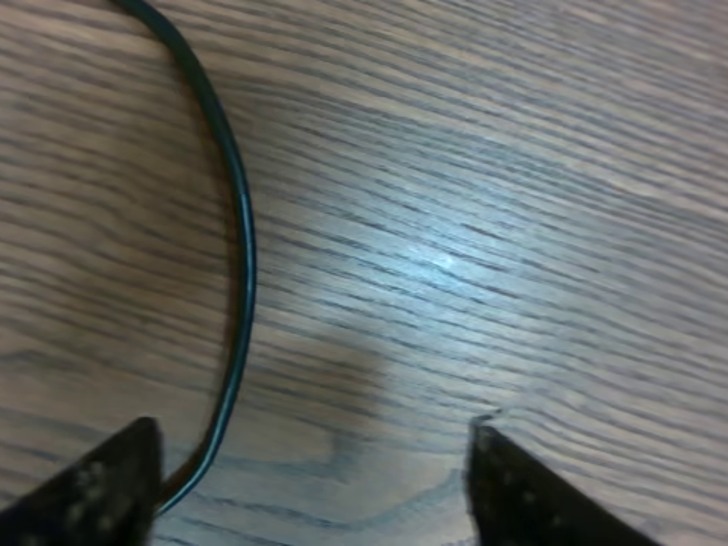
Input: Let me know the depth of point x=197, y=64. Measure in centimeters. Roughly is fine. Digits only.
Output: 12
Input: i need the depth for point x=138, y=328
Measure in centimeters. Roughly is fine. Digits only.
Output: 13
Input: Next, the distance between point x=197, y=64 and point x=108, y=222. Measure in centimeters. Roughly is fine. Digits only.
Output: 5
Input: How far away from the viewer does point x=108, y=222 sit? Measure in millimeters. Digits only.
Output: 123
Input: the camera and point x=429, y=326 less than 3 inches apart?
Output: no
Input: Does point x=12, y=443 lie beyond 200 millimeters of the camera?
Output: no
